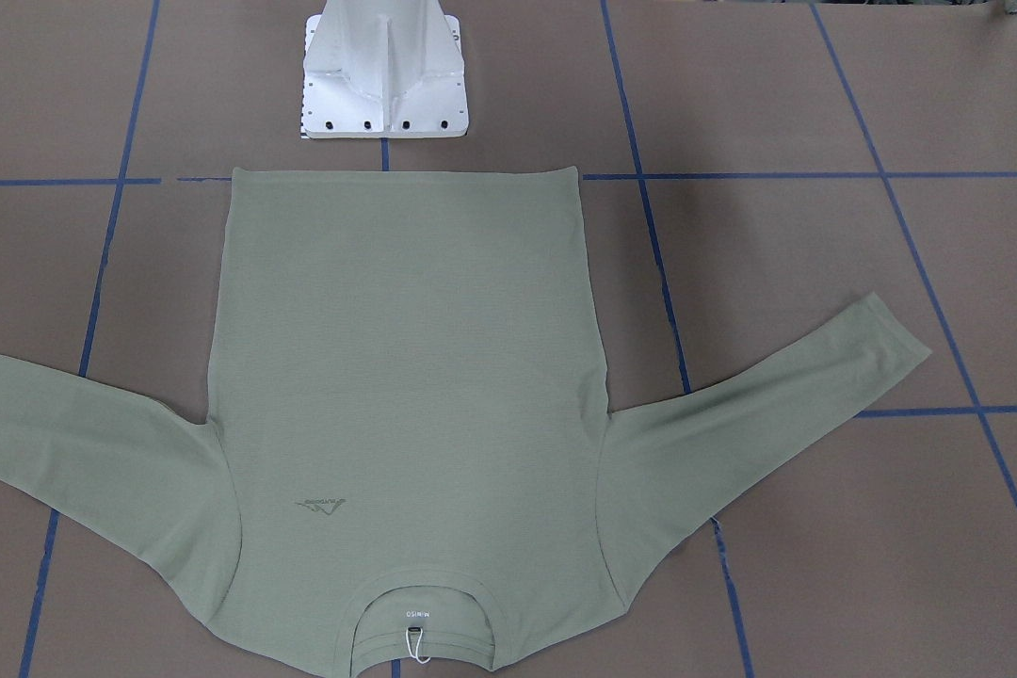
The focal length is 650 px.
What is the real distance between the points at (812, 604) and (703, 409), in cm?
25.4
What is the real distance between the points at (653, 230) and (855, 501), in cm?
45.0
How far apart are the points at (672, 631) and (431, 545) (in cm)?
29.2
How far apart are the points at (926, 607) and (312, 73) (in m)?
1.121
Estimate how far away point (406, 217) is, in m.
0.966
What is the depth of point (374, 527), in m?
0.781
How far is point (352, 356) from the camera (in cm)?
87.3
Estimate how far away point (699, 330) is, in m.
0.919
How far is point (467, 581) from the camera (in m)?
0.756
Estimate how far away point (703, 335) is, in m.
0.916
